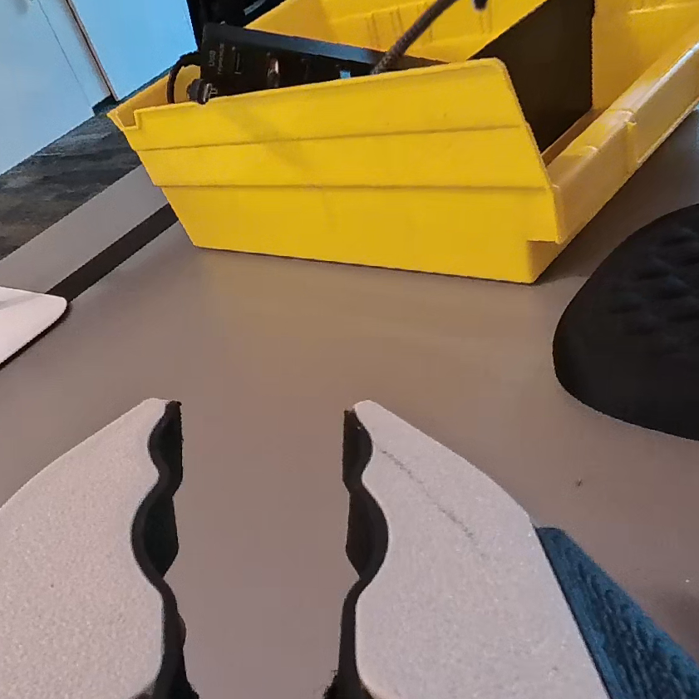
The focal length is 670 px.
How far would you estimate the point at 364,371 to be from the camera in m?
0.313

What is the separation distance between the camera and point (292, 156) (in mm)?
363

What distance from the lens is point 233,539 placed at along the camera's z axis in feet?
0.805

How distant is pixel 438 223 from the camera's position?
0.335 m

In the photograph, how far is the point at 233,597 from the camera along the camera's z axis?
222 mm

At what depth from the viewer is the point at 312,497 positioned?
25.4 cm
